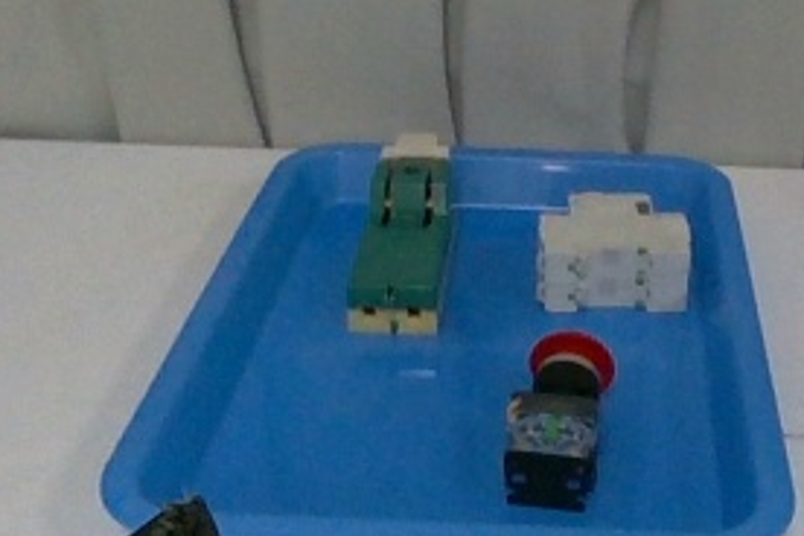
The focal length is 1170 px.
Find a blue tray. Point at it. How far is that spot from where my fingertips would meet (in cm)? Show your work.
Where the fingertips would meet: pixel (669, 515), depth ≈ 10.2 cm
Blue tray: pixel (330, 441), depth ≈ 50.4 cm
Forward = object depth − fingertip depth = 50.4 − 10.2 = 40.2 cm
Right of the fingertips ≈ -11.1 cm
Down from the fingertips ≈ 5.2 cm
Total distance = √(forward² + right² + down²) = √(40.2² + (-11.1)² + 5.2²) = 42.0 cm
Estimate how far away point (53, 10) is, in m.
0.69
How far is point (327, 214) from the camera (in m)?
0.67
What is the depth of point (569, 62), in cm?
69.1
